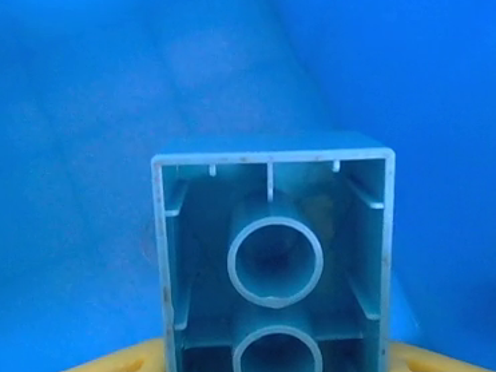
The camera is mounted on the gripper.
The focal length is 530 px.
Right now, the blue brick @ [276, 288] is 0.021 meters from the gripper tips.
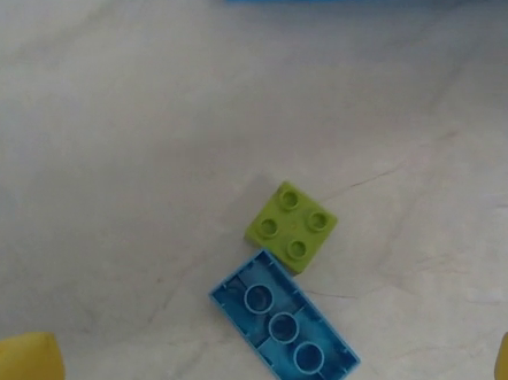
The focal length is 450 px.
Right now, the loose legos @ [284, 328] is 0.103 meters from the gripper tips.
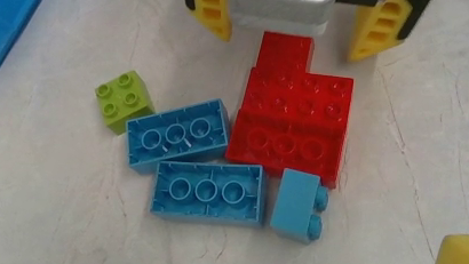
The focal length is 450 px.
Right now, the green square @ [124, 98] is 0.215 meters from the gripper tips.
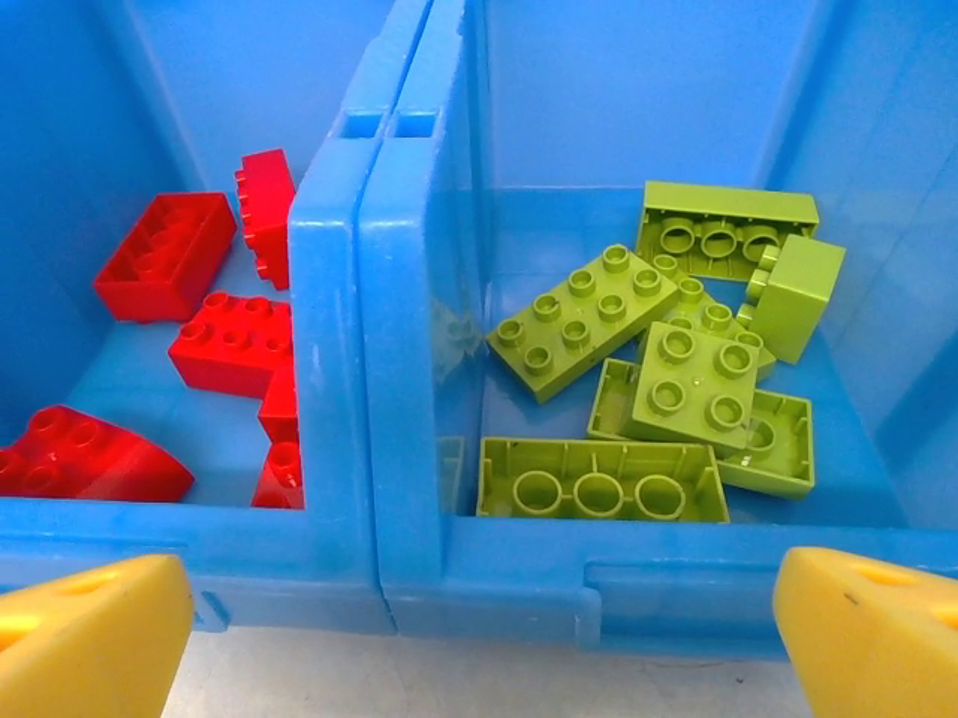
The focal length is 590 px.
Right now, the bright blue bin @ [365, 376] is 0.038 meters from the gripper tips.
